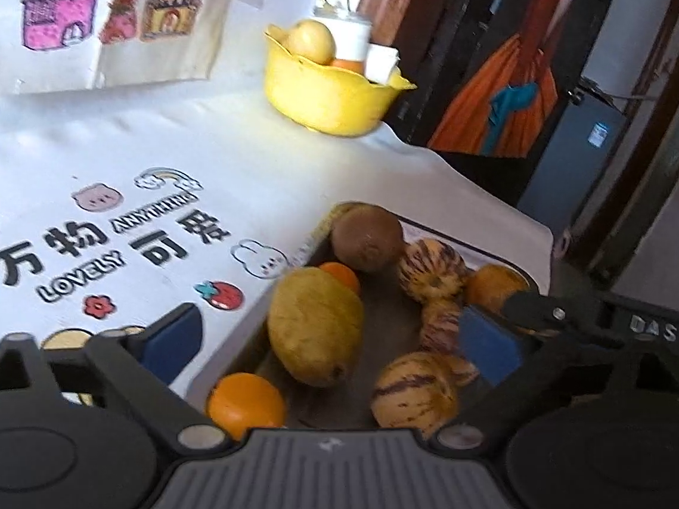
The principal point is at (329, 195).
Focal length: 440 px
Input: Hey, could you tell me where the striped melon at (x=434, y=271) sits relative to the gripper camera? Give me x, y, z in cm, with the axes defined as x forward, y left, z up.
Output: (30.9, -7.4, -4.9)
Input: What is the 3D position of the kiwi relative to the camera, given as x, y, z in cm with axes x forward, y left, z up?
Output: (32.3, -2.7, -2.3)
